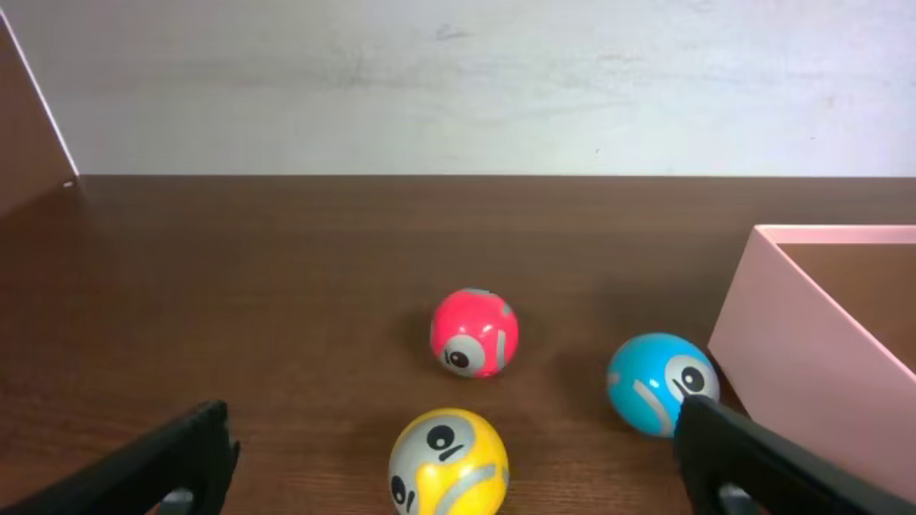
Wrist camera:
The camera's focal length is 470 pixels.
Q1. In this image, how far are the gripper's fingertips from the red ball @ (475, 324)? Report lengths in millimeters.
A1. 196

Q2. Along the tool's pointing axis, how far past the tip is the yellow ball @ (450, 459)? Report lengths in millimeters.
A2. 73

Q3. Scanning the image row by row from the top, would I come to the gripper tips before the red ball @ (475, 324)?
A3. no

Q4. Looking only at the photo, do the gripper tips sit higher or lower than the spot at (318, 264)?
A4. lower

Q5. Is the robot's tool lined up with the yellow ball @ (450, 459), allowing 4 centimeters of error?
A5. no

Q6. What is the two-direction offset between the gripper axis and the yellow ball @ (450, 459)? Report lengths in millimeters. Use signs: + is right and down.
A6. (-4, 96)

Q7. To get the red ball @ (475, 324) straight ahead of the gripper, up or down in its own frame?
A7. down

